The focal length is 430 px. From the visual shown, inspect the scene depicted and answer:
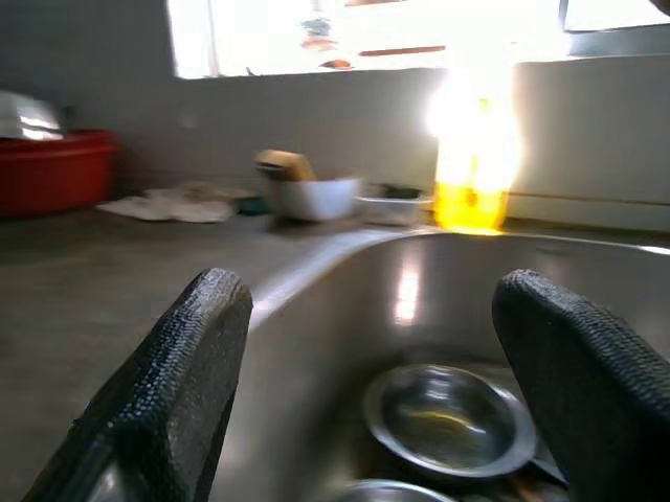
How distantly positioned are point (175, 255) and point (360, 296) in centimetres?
19.9

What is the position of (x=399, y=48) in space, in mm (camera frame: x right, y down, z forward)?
(118, -383, 823)

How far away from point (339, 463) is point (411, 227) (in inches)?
10.72

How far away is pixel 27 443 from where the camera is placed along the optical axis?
7.37 inches

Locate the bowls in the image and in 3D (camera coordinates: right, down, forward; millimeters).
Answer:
(446, 417), at (117, 187, 462)

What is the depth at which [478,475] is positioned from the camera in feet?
1.251

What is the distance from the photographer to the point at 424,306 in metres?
0.516

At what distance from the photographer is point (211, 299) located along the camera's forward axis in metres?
0.080

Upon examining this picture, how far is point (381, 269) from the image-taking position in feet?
1.573

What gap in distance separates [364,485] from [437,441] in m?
0.105

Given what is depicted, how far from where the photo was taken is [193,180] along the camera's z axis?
0.781 meters

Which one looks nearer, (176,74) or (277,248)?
(277,248)

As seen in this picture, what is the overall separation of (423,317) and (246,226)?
0.249m

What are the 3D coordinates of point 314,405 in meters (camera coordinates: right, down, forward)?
(-0.022, 0.149, 0.397)

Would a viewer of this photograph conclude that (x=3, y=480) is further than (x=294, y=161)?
No

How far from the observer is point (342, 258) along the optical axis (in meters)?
0.428

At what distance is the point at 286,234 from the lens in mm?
503

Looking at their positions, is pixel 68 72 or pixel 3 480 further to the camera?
pixel 68 72
